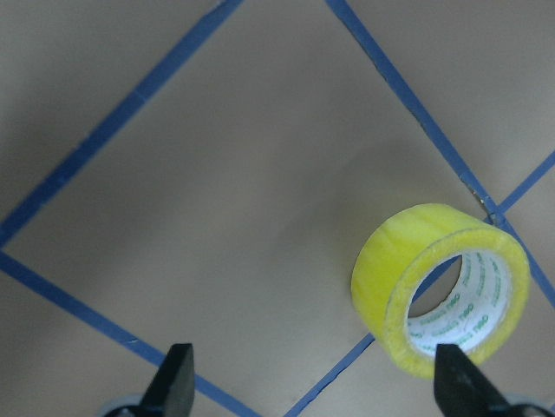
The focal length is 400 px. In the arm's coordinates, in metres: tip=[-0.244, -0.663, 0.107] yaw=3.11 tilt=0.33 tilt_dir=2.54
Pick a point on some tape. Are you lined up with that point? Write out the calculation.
Tape: at (479, 314)
Where the gripper would land: (252, 252)
Offset right in the picture ≈ 0.156 m
Offset up in the picture ≈ -0.055 m
Picture right, in the arm's axes = (cos(yaw), sin(yaw)) = (cos(3.11), sin(3.11)) = (-1.000, 0.032)
Picture up, in the arm's axes = (-sin(yaw), cos(yaw)) = (-0.032, -1.000)
Move = offset right × picture right + offset up × picture up = 0.156 × (-1.000, 0.032) + (-0.055) × (-0.032, -1.000) = (-0.154, 0.060) m
Goal = tip + move = (-0.244, -0.663) + (-0.154, 0.060) = (-0.398, -0.603) m
Length of the move = √((-0.154)² + 0.060²) = 0.165 m
Lined up (within 0.02 m)? 0.165 ≥ 0.02, so no
